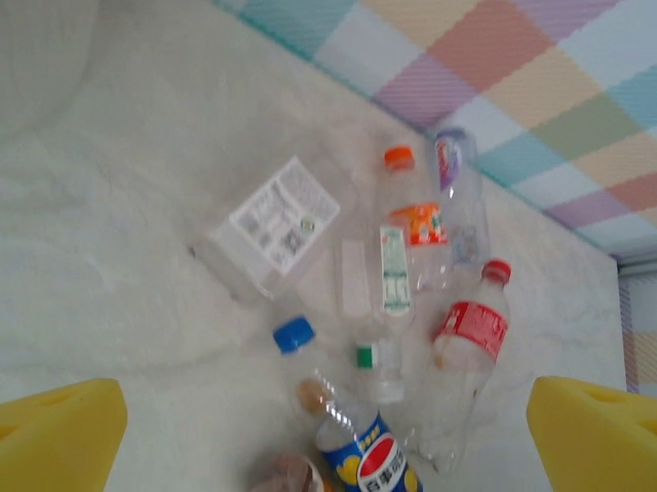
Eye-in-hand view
* **the blue-capped bottle @ <354, 440> distance from viewpoint:** 29.8 cm.
* **the blue-capped bottle @ <354, 440> in-plane gripper correction:** 2.3 cm right and 18.7 cm down.
* **the blue cap lateral position vs fingertips:** 2.1 cm left.
* **fingertip plane to the blue cap:** 17.8 cm.
